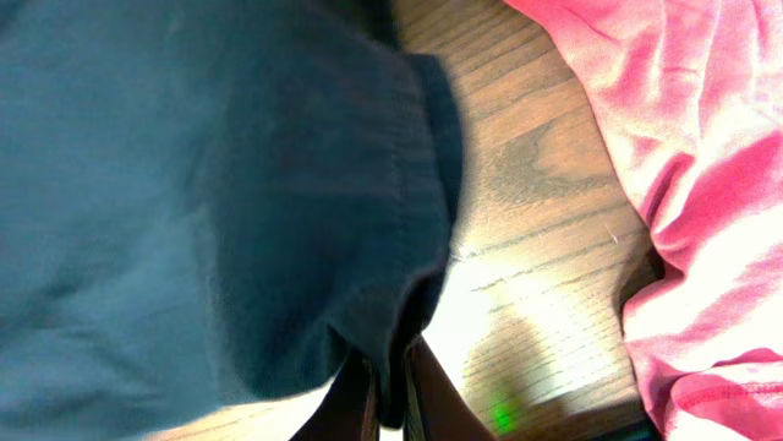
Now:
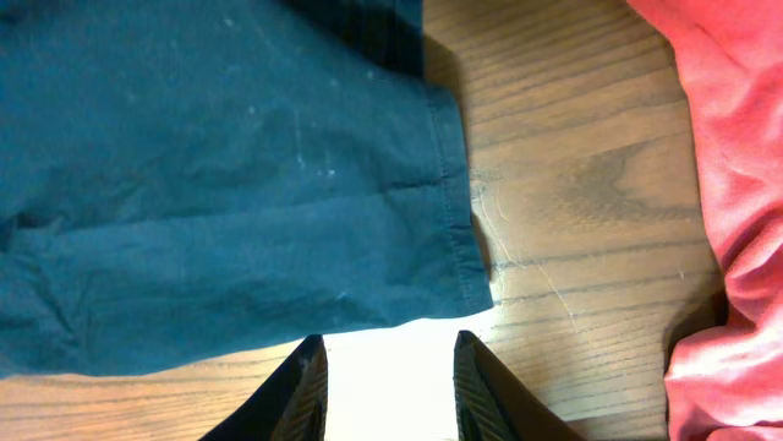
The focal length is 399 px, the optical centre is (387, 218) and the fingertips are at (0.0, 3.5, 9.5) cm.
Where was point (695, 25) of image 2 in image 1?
[563, 7]
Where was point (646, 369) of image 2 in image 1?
[605, 335]
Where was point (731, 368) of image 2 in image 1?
[678, 317]
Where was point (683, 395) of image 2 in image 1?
[643, 352]
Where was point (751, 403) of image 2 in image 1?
[704, 347]
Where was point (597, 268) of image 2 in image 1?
[537, 248]
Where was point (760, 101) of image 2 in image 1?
[636, 67]
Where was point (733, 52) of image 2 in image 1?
[601, 27]
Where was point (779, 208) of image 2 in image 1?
[678, 162]
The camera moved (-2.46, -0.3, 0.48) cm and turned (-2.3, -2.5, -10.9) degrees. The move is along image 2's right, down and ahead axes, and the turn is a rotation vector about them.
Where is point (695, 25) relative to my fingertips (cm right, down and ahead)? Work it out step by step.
Same point in image 1: (563, 7)
Lens distortion: small
Corrected for the turn = (563, 7) rotated by (2.3, 2.5, 10.9) degrees = (628, 22)
Parallax in x = 628 - 695 = -67 px
Pixels from centre = 628 - 387 = 241 px
Depth = (focal length × move right - pixels from centre × move ahead) / parallax = (399 × (-2.46) - 241 × 0.48) / (-67) = (-981.54 - 115.68) / (-67) = -1097.22 / (-67) = 16.4 cm
Right of the camera ≈ 12.8 cm
Down from the camera ≈ -8.1 cm
Offset = (right, down, depth) - fingertips = (12.8, -8.1, 16.4) - (0.0, 3.5, 9.5) = (12.8, -11.6, 6.9) cm
Between the fingers? no
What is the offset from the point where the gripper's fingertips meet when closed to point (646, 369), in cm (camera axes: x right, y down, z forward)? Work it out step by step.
Same point in image 1: (605, 335)
Lens distortion: small
Corrected for the turn = (605, 335) rotated by (2.3, 2.5, 10.9) degrees = (600, 361)
Parallax in x = 600 - 646 = -46 px
Pixels from centre = 600 - 387 = 213 px
Depth = (focal length × move right - pixels from centre × move ahead) / parallax = (399 × (-2.46) - 213 × 0.48) / (-46) = (-981.54 - 102.24) / (-46) = -1083.78 / (-46) = 23.6 cm
Right of the camera ≈ 15.6 cm
Down from the camera ≈ 9.0 cm
Offset = (right, down, depth) - fingertips = (15.6, 9.0, 23.6) - (0.0, 3.5, 9.5) = (15.6, 5.5, 14.1) cm
Between the fingers? no
